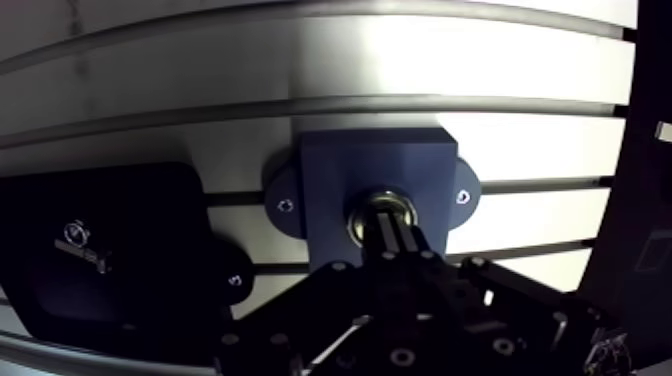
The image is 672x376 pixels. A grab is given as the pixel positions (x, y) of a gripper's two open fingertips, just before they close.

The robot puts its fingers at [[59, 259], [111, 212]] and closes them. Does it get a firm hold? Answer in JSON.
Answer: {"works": false, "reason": "slips"}

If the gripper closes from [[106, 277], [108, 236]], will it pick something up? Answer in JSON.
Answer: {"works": true}

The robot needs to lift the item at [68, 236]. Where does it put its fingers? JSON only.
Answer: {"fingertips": [[82, 192], [86, 277]]}

